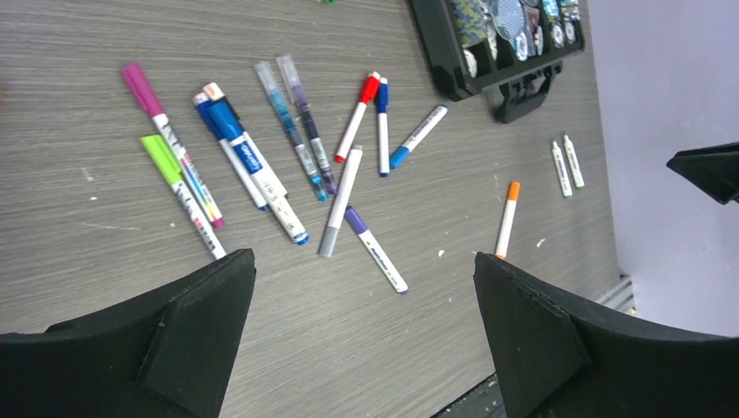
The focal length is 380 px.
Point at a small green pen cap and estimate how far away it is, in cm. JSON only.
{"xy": [152, 141], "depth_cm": 28.7}
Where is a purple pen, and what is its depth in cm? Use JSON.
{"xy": [286, 64], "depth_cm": 35.5}
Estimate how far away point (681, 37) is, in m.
0.66
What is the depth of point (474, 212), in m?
0.52
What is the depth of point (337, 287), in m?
0.39
